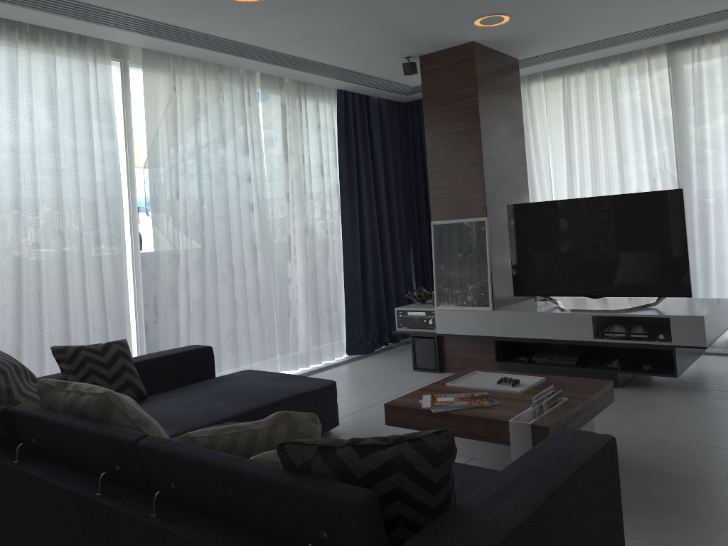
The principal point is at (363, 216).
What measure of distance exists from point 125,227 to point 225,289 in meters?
0.90

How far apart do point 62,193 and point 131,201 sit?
548mm

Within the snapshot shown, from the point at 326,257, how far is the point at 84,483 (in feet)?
12.9

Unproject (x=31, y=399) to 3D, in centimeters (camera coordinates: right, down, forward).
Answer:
(-145, 80, 273)

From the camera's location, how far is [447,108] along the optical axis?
494 cm

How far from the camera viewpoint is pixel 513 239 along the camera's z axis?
4777mm

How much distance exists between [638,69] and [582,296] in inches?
88.6

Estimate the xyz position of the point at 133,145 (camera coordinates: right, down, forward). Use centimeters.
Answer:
(-165, -51, 449)

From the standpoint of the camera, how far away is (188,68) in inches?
188

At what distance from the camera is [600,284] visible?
4.38 m

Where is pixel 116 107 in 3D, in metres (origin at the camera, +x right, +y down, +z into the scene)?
(-1.75, -0.77, 4.44)

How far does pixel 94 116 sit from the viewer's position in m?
4.20

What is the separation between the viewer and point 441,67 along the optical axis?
196 inches

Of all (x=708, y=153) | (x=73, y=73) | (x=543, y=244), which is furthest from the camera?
(x=708, y=153)

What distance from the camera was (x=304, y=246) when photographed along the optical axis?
18.2ft

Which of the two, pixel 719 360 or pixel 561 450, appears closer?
pixel 561 450

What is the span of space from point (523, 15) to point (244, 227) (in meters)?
2.66

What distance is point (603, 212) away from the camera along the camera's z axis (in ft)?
14.3

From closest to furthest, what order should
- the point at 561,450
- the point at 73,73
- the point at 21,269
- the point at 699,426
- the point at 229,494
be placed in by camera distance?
the point at 229,494 < the point at 561,450 < the point at 699,426 < the point at 21,269 < the point at 73,73

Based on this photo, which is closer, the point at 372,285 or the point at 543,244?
the point at 543,244

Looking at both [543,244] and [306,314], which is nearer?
[543,244]

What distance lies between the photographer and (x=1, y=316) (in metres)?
3.69

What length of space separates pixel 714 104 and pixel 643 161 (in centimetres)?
70
